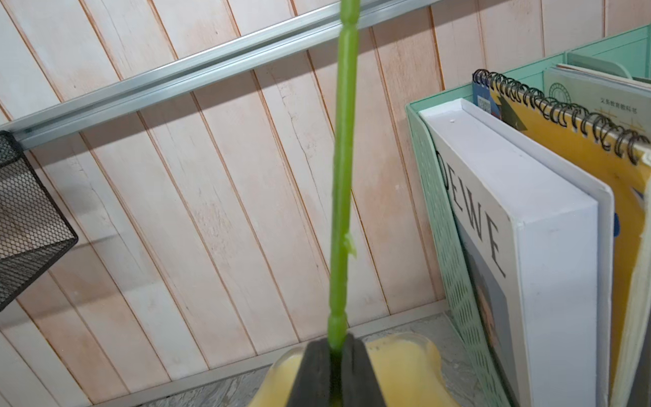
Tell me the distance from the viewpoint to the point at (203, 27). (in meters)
about 0.363 m
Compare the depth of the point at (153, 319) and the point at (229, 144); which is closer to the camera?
the point at (229, 144)
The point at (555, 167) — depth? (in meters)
about 0.186 m
